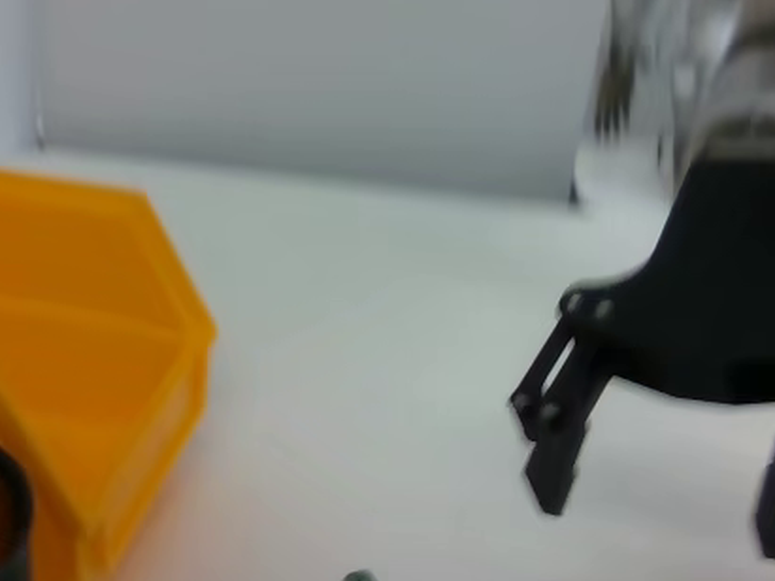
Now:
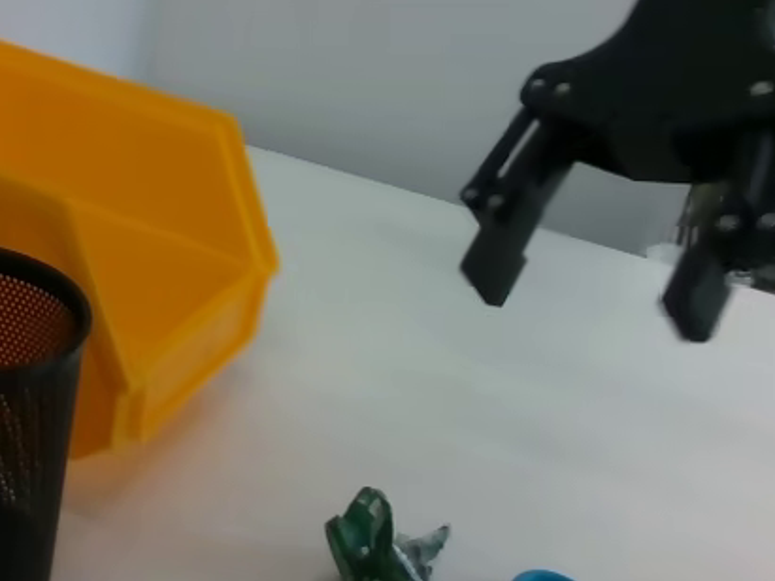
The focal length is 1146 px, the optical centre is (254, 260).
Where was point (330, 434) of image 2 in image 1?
[302, 493]
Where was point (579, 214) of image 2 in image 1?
[505, 169]
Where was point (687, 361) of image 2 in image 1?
hidden
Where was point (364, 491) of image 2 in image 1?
[351, 575]
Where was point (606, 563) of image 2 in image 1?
[601, 579]
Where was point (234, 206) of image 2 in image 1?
[160, 282]
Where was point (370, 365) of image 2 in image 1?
[328, 399]
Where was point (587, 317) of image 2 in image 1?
[533, 291]
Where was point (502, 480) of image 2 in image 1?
[482, 505]
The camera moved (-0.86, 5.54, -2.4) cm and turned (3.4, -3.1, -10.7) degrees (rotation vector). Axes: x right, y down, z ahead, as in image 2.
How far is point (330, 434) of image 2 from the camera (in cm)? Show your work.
In image 1: (302, 493)
Lens distortion: small
Corrected for the turn = (302, 493) rotated by (-3.4, 3.1, 10.7) degrees = (314, 576)
Shift in y = 576 - 434 = 142 px
Pixels from centre = 576 - 260 = 316 px
Depth = (focal length × move down - pixels from centre × move ahead) / shift = (1146 × 5.54 - 316 × (-2.4)) / 142 = (6348.84 - (-758.4)) / 142 = 7107.24 / 142 = 50.1 cm
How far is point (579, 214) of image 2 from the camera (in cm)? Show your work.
In image 1: (505, 169)
Lens distortion: small
Corrected for the turn = (505, 169) rotated by (-3.4, 3.1, 10.7) degrees = (576, 291)
Shift in y = 291 - 214 = 77 px
Pixels from centre = 291 - 260 = 31 px
Depth = (focal length × move down - pixels from centre × move ahead) / shift = (1146 × 5.54 - 31 × (-2.4)) / 77 = (6348.84 - (-74.4)) / 77 = 6423.24 / 77 = 83.4 cm
